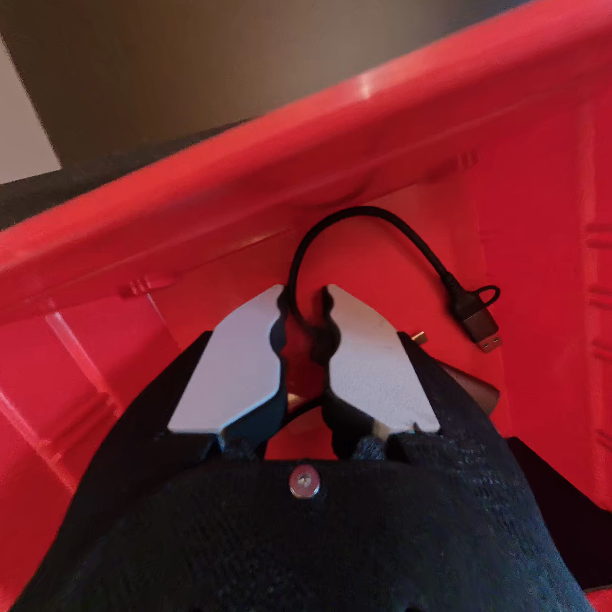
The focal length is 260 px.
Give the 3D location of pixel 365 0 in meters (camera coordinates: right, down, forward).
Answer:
(0.026, -0.134, 0.112)

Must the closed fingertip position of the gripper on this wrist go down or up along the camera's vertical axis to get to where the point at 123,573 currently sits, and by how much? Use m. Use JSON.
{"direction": "down", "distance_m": 0.050}

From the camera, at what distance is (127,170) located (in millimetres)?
130

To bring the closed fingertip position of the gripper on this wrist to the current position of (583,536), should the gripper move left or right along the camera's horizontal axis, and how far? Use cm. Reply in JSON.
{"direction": "right", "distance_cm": 13.0}

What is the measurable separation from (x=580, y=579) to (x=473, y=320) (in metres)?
0.12

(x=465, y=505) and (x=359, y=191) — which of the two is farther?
(x=359, y=191)

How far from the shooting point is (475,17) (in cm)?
11.4

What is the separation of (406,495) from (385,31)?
0.17 meters

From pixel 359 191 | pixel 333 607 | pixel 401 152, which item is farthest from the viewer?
pixel 359 191

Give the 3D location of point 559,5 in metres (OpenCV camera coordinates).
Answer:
(0.033, -0.039, 0.033)

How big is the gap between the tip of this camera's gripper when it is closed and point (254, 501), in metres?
0.11

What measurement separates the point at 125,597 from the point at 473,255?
17.4 cm

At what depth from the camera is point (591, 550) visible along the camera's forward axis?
0.378ft

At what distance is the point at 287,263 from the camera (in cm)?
14.3

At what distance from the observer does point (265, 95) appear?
0.12m

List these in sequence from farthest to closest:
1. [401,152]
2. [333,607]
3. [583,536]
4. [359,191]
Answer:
[583,536] → [359,191] → [401,152] → [333,607]

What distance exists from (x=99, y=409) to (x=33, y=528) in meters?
0.04

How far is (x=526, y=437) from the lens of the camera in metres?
0.16

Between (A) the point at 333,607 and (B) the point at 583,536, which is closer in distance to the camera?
(A) the point at 333,607

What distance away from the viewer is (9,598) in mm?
69

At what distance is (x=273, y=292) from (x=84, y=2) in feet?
0.49

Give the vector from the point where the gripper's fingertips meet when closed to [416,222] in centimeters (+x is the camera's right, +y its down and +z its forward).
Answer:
(5.9, -3.6, -0.6)

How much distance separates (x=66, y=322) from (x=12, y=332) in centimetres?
1.6

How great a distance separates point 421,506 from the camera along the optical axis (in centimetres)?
4.7

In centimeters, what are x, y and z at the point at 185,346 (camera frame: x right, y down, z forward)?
(-7.4, 2.5, 15.7)

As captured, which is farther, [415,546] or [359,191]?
[359,191]

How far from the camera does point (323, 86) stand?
0.398 feet
